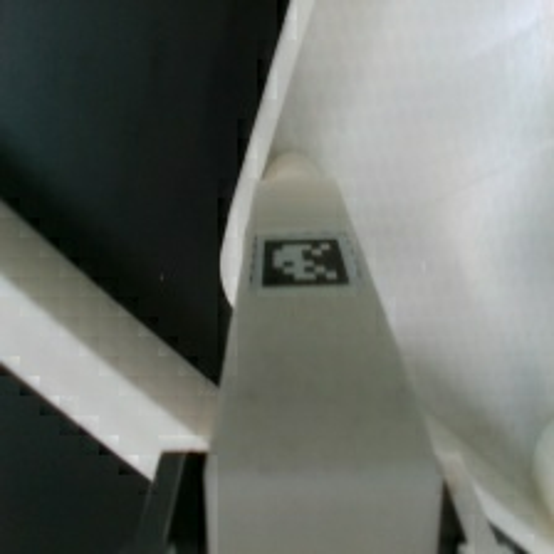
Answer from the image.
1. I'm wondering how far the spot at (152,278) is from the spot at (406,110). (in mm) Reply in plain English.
The spot at (406,110) and the spot at (152,278) are 124 mm apart.
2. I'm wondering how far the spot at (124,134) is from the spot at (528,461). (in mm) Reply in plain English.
The spot at (528,461) and the spot at (124,134) are 221 mm apart.
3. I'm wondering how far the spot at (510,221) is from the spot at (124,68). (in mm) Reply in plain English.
The spot at (124,68) and the spot at (510,221) are 178 mm apart.
